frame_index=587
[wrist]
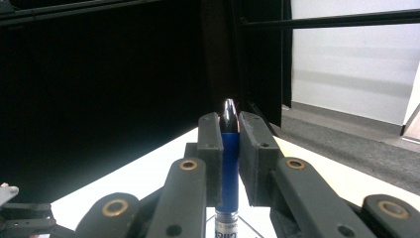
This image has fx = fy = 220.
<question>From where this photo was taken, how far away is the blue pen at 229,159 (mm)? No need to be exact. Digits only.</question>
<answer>94</answer>
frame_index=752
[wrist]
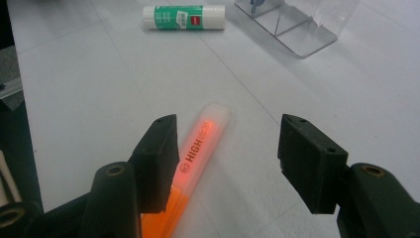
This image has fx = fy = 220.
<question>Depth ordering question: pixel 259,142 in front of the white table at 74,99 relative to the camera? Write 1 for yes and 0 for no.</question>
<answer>1</answer>
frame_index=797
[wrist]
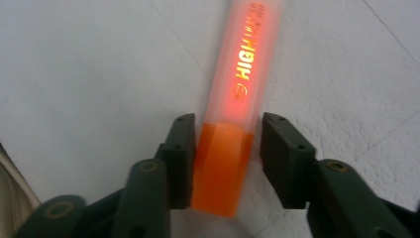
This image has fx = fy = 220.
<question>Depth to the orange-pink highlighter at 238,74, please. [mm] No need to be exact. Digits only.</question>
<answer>99</answer>
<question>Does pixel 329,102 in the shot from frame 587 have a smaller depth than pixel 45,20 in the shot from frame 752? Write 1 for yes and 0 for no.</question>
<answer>0</answer>
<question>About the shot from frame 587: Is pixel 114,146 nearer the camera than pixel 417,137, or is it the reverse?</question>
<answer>pixel 114,146</answer>
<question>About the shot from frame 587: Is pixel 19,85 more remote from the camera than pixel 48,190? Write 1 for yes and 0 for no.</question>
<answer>0</answer>
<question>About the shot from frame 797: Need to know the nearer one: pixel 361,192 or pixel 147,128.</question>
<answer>pixel 361,192</answer>
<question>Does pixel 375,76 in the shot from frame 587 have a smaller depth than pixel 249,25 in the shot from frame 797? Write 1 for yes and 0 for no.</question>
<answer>0</answer>
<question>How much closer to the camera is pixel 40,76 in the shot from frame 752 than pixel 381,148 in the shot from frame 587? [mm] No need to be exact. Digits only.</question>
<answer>1047</answer>
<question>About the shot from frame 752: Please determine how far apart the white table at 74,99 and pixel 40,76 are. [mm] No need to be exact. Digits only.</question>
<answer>60</answer>
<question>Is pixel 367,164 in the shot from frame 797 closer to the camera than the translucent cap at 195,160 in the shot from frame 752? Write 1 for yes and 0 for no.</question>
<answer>1</answer>
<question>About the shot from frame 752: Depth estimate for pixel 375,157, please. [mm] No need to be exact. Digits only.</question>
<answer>174</answer>
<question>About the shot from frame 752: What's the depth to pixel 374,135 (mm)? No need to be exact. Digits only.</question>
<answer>183</answer>
